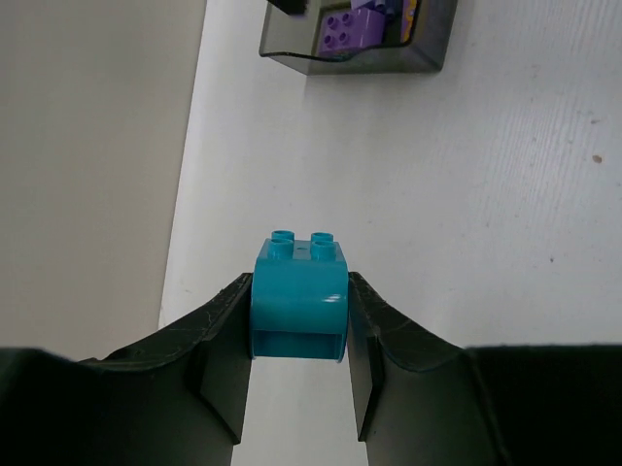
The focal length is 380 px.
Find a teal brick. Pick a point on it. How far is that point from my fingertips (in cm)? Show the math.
Where the fingertips would meet: pixel (298, 279), depth ≈ 14.9 cm
Teal brick: pixel (299, 285), depth ≈ 12.1 cm
Ahead = object depth - fingertip depth = 12.1 - 14.9 = -2.8 cm
Right of the fingertips ≈ 0.1 cm
Down from the fingertips ≈ -0.1 cm
Distance = sqrt(ahead^2 + right^2 + down^2) = sqrt((-2.8)^2 + 0.1^2 + (-0.1)^2) = 2.8 cm
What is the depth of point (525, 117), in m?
0.27
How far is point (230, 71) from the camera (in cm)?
48.5
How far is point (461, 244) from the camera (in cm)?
29.6
